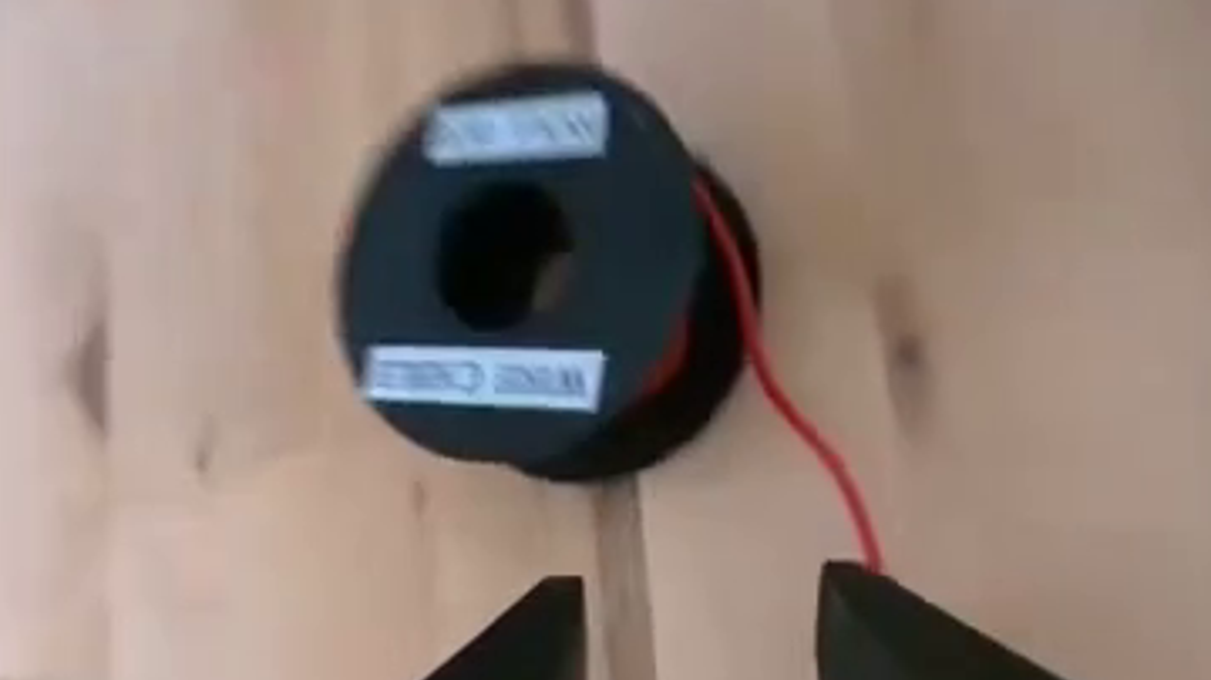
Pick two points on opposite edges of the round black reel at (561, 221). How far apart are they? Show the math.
Physical size ≈ 6.2 cm
Opposite edges: (509, 466), (595, 68)
Apparent size = √((595 - 509)² + (466 - 68)²) = 407 px
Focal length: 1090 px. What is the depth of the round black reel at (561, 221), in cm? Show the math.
Depth = focal length · physical size / apparent size = 1090 · 6.2 / 407 = 16.6 cm
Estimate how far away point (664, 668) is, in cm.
19.3
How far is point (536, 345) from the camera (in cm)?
16.6
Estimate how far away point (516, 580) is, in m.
0.206
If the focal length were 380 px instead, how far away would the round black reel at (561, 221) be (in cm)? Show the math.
Depth = focal length · physical size / apparent size = 380 · 6.2 / 407 = 5.8 cm
